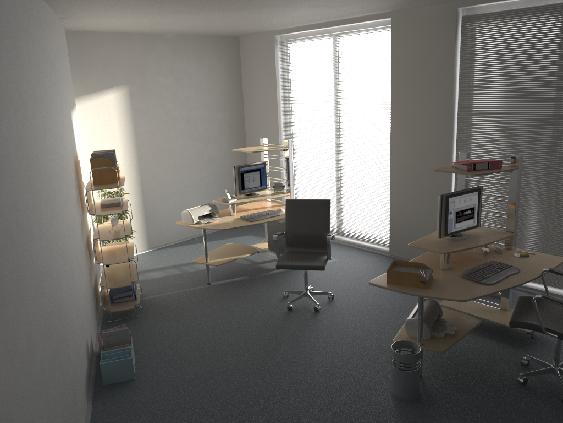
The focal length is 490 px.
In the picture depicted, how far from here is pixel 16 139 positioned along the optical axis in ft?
8.08

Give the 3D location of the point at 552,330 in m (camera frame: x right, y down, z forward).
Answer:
(1.87, 0.82, 3.35)

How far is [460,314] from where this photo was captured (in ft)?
13.6

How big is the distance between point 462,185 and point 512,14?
180 centimetres

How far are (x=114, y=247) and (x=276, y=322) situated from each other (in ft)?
6.44

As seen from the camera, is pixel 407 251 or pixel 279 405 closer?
pixel 279 405

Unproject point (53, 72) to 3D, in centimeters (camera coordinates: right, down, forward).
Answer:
(-185, -112, 395)

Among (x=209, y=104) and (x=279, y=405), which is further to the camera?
(x=209, y=104)

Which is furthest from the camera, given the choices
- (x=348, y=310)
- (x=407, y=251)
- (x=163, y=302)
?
(x=407, y=251)

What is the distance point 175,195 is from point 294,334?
350 centimetres

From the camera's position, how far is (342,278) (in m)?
5.74

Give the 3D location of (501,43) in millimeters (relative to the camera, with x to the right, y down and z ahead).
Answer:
(2217, -1686, 4910)

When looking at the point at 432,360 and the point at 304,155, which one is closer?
the point at 432,360

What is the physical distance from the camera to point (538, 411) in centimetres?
335

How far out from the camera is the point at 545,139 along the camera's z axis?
15.7ft

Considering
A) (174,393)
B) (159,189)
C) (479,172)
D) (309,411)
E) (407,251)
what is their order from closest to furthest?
(309,411), (174,393), (479,172), (407,251), (159,189)

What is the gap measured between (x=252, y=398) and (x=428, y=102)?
3762mm

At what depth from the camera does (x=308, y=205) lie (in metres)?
5.19

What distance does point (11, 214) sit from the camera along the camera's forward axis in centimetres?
220

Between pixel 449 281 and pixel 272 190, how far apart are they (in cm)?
316

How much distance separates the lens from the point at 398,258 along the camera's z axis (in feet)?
20.6

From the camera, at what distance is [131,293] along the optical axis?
5093 mm

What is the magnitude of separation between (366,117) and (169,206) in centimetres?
312
